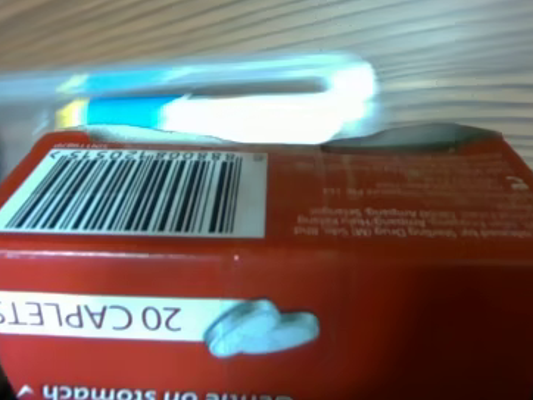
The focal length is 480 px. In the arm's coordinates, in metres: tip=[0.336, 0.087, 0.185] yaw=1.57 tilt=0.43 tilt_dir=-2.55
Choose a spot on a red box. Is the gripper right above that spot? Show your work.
Red box: at (215, 277)
Spot straight below the gripper: (344, 181)
Error right in the picture ≈ 0.005 m (measured parallel to the ground, though from here the point appears left of the landing spot)
Error up in the picture ≈ 0.024 m (measured parallel to the ground, though from here the point appears below the landing spot)
Picture right, in the arm's axes = (cos(yaw), sin(yaw)) = (cos(1.57), sin(1.57)) = (0.001, 1.000)
Picture up, in the arm's axes = (-sin(yaw), cos(yaw)) = (-1.000, 0.001)
Move = error right × picture right + error up × picture up = 0.005 × (0.001, 1.000) + 0.024 × (-1.000, 0.001) = (-0.024, 0.005) m
Goal = tip + move = (0.336, 0.087) + (-0.024, 0.005) = (0.312, 0.092) m
Distance to move = √((-0.024)² + 0.005²) = 0.025 m
Lined up (within 0.02 m)? 0.025 ≥ 0.02, so no
